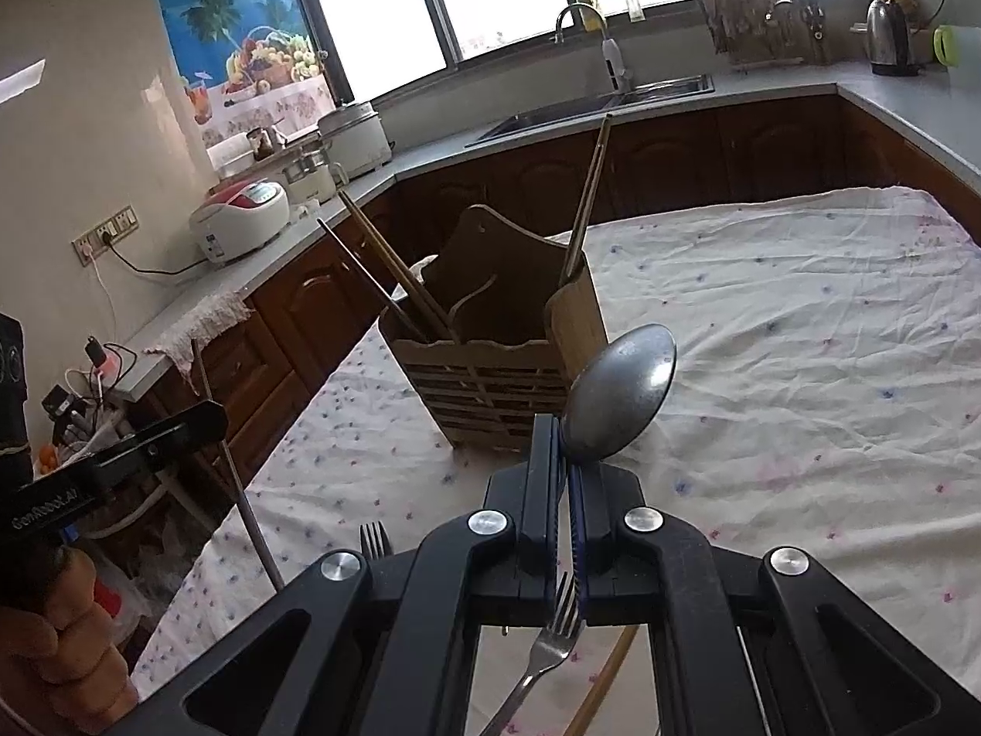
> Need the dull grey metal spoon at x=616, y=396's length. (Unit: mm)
Approximately 38 mm
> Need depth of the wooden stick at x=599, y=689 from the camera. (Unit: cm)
Approximately 19 cm
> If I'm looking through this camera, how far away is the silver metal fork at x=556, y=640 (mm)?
Approximately 223 mm
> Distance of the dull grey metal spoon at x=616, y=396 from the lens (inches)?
Approximately 4 in
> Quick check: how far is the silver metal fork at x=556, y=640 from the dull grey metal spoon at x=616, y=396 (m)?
Approximately 0.21 m
